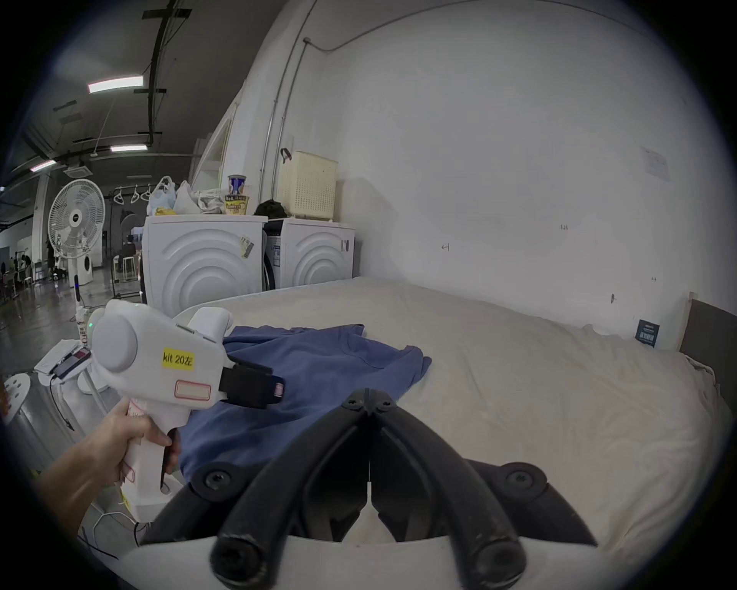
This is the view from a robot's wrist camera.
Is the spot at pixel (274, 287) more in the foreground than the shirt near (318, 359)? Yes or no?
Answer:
no
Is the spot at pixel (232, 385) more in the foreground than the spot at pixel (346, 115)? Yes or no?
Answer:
yes
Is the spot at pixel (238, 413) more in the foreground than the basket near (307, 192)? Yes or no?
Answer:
yes
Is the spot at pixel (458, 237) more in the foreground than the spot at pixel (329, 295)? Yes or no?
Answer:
no
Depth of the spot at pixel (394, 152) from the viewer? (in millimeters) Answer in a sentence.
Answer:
The spot at pixel (394, 152) is at a depth of 1275 mm.
